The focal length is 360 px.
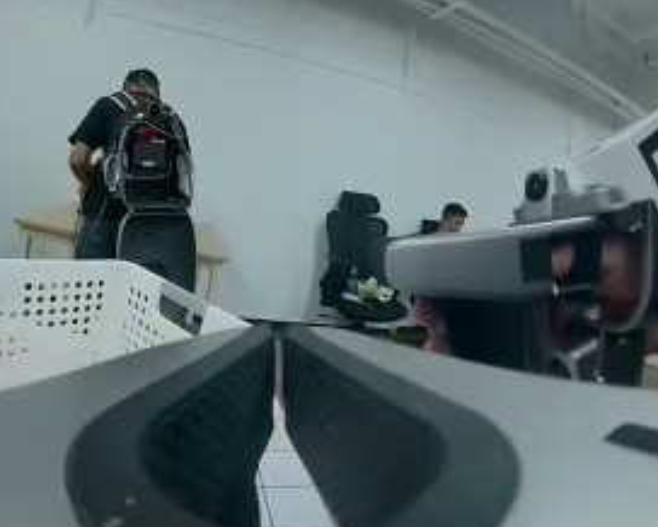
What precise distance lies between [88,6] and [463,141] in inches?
133.16

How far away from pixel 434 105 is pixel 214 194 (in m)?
2.079

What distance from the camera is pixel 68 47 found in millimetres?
1801

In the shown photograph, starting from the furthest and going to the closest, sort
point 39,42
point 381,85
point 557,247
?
point 381,85 → point 39,42 → point 557,247

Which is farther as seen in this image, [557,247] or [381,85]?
[381,85]

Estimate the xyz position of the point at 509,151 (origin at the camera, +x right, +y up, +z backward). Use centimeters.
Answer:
(187.0, 105.0, -349.2)

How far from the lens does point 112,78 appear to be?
1990 mm

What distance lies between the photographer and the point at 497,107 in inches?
131.06

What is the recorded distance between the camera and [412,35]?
279.2 centimetres

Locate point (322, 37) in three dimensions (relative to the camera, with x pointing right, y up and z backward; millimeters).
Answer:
(-1, 1757, -2494)

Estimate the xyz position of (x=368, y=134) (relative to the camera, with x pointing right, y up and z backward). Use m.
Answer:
(0.346, 1.031, -2.843)

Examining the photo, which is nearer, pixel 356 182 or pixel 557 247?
pixel 557 247

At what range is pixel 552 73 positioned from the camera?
3104 mm

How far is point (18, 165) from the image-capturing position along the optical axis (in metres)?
1.887

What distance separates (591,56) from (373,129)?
3.001 meters

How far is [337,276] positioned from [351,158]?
37.14 inches

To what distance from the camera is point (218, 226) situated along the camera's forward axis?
8.408 feet

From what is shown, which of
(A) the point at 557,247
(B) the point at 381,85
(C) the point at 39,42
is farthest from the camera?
(B) the point at 381,85

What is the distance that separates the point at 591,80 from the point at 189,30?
3.832 meters

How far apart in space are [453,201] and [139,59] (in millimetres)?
2918

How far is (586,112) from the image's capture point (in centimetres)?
401.3

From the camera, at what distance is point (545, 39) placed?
3127 mm

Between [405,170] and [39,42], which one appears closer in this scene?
[39,42]
